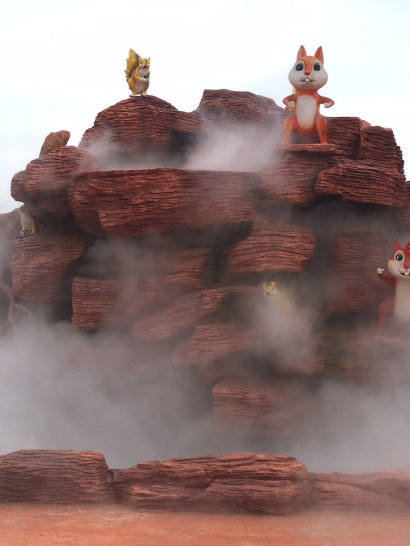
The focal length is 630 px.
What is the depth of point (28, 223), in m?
7.73
